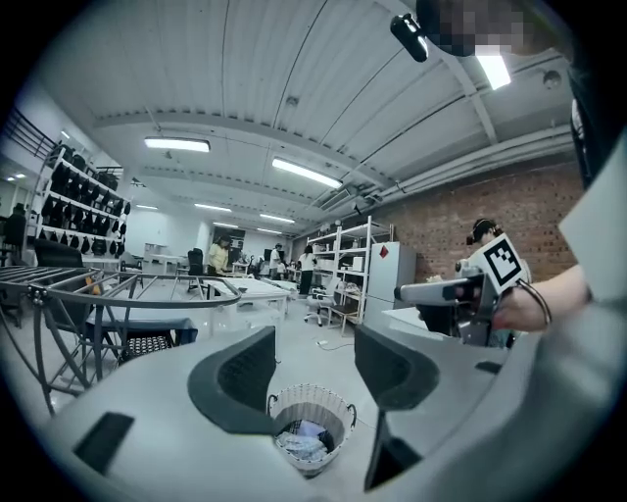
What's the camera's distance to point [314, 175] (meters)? Roughly 2.27 m.
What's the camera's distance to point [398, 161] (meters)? Roughly 2.06 m.
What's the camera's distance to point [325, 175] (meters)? Roughly 2.29 m.
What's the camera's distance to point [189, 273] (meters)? Roughly 3.07 m.
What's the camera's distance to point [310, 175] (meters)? Roughly 2.31 m.
